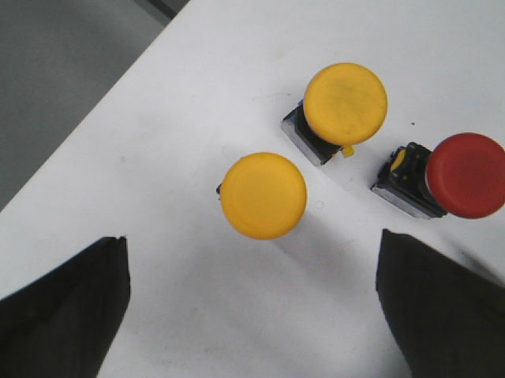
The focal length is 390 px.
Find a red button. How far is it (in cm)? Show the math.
Location: (465, 169)
Edge pixels: (465, 133), (465, 217)
Span in the image = 217 − 133 = 84 px
Physical span ≈ 3.8 cm
Depth = focal length × physical span ÷ span in the image = 390 × 3.8 ÷ 84 = 17.6 cm
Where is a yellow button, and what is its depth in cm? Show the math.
Location: (263, 190)
Edge pixels: (233, 165), (294, 226)
Span in the image = √((294 − 233)² + (226 − 165)²) = 86 px
Physical span ≈ 3.8 cm
Depth = focal length × physical span ÷ span in the image = 390 × 3.8 ÷ 86 = 17.2 cm
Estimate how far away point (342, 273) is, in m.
0.240
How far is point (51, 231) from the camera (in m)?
0.236
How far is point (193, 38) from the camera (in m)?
0.253
